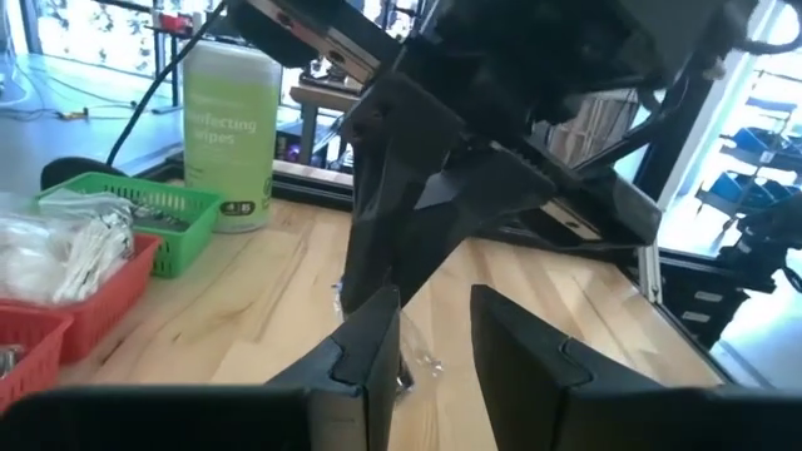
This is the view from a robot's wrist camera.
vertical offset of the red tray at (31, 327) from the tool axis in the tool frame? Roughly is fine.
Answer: Down 0.09 m
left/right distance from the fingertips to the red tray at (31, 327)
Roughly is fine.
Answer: Left 0.25 m
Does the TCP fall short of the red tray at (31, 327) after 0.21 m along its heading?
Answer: No
